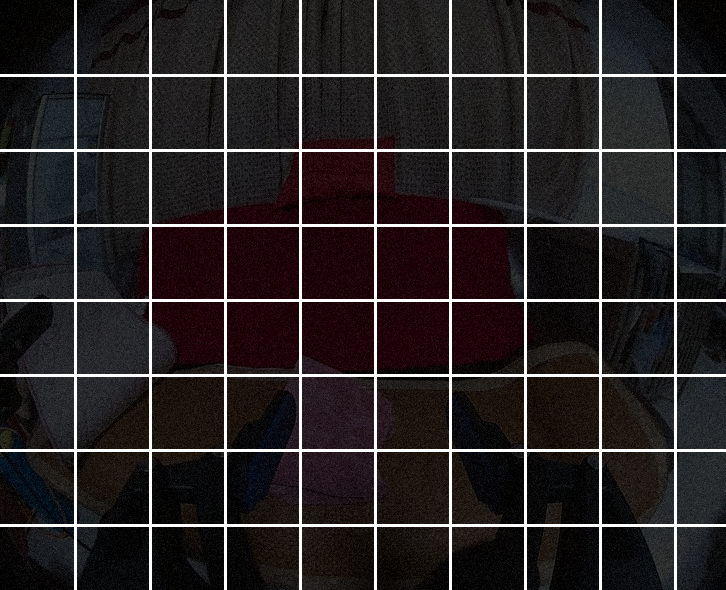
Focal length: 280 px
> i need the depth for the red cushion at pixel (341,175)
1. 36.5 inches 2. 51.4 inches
1
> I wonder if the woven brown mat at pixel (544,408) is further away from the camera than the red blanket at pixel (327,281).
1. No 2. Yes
1
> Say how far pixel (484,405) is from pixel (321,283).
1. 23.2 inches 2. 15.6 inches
1
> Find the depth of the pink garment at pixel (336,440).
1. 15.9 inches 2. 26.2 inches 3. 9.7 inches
1
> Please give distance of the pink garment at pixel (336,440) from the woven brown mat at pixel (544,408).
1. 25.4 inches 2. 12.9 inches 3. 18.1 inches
3
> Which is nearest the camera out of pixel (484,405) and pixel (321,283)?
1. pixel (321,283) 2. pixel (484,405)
2
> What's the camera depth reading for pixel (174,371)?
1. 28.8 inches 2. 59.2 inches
1
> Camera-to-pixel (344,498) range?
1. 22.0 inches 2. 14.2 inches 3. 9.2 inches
2
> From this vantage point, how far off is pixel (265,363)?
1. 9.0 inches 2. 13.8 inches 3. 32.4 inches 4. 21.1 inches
3
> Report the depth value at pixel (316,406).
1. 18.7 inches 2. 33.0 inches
1
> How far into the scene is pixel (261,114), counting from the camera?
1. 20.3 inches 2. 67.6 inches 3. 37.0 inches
3
